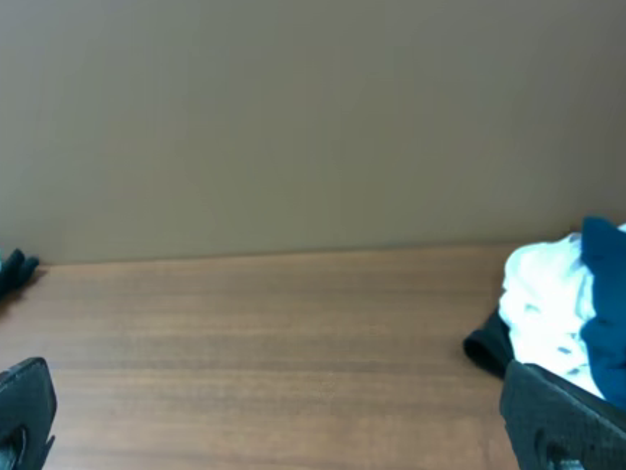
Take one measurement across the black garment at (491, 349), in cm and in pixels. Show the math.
Real size ≈ 3.9 cm
Edge pixels: (477, 364), (508, 333)
Size in pixels = √((508 - 477)² + (364 - 333)²) = 44 px
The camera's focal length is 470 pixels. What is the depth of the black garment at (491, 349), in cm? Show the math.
Distance from the camera = focal length × real size / size in pixels = 470 × 3.9 / 44 = 41.7 cm
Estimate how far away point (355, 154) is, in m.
0.580
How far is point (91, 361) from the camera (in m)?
0.494
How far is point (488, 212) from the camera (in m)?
0.592
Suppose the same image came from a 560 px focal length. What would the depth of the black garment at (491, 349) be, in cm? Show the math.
Distance from the camera = focal length × real size / size in pixels = 560 × 3.9 / 44 = 49.6 cm
